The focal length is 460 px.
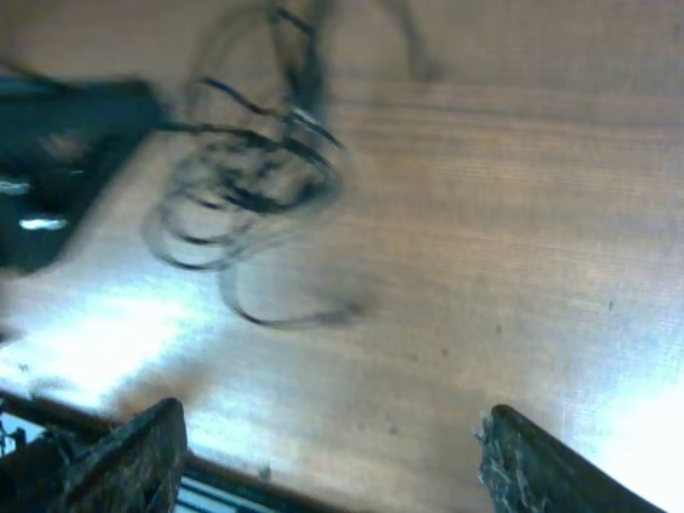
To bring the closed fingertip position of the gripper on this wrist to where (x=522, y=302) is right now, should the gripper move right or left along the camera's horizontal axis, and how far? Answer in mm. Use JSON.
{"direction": "right", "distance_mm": 124}

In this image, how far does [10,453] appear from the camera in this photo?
461 millimetres

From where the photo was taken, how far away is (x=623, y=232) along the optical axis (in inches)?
11.38

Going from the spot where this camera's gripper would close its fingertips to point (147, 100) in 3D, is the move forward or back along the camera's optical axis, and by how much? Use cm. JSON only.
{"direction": "forward", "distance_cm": 7.6}

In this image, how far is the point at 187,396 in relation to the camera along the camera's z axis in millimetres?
448

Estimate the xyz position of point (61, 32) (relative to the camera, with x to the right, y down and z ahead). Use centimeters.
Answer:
(-27.5, -22.0, 44.7)

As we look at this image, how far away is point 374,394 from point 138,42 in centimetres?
37.1

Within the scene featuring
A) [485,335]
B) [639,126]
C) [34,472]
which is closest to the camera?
[639,126]

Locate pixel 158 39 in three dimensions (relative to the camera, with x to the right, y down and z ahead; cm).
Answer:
(-16.1, -19.1, 40.3)

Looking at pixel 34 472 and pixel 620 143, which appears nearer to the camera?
pixel 620 143

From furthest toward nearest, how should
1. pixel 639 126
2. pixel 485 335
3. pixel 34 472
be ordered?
pixel 34 472 → pixel 485 335 → pixel 639 126

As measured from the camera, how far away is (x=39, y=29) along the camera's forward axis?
458 millimetres

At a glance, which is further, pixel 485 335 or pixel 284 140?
pixel 284 140

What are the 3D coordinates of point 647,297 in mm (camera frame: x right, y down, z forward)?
(192, 25, 289)

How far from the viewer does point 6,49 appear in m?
0.48

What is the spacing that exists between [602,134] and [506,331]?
0.464ft

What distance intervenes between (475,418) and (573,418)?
0.07 m

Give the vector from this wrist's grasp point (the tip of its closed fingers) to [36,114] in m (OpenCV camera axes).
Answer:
(-0.102, -0.082, 0.059)

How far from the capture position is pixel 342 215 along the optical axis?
360 millimetres

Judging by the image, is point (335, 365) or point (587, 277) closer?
point (587, 277)

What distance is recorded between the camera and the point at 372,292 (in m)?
0.36

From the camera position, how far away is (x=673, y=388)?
11.44 inches

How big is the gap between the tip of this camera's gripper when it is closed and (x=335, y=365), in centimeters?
29.1

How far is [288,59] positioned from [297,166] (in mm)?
83

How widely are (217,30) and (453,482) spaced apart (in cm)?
40.9

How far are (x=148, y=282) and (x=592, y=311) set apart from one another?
0.38 metres

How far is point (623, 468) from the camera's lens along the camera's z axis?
1.010ft
